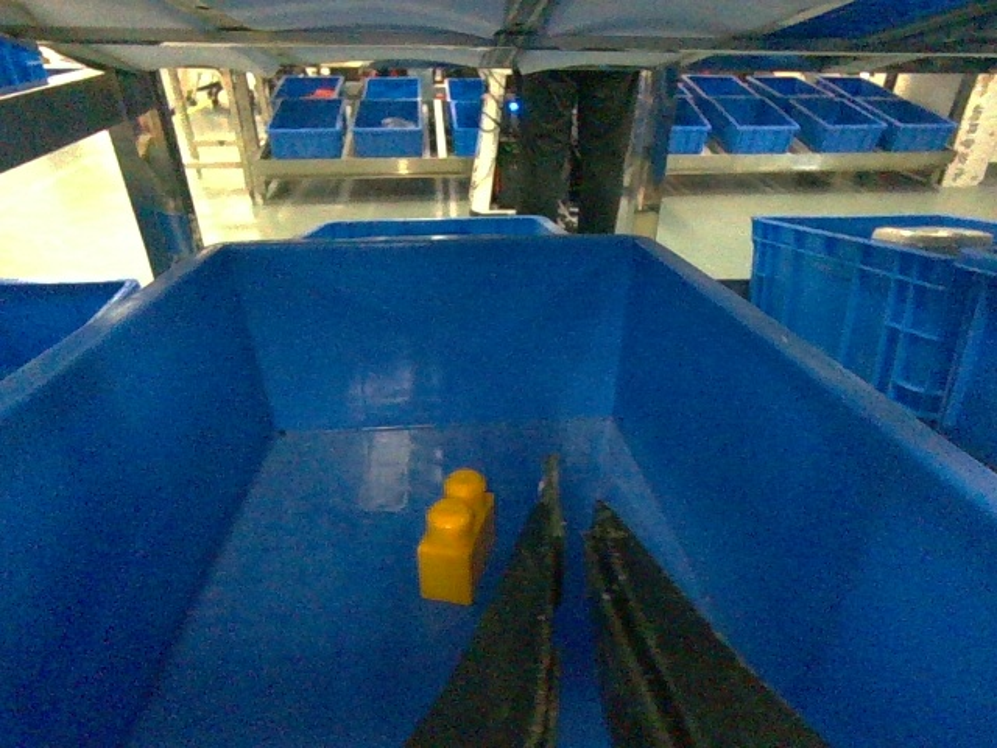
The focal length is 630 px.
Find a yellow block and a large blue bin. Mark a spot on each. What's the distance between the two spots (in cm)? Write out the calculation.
Yellow block: at (458, 538), depth: about 36.1 cm
Large blue bin: at (140, 561), depth: about 32.0 cm
Gap in the image plane: about 15.9 cm
Depth gap = 36.1 - 32.0 = 4.1 cm
Total distance = sqrt(gap in the image plane^2 + depth gap^2) = sqrt(15.9^2 + 4.1^2) = 16.4 cm
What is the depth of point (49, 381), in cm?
26.0
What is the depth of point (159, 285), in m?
0.383
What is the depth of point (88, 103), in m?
0.683
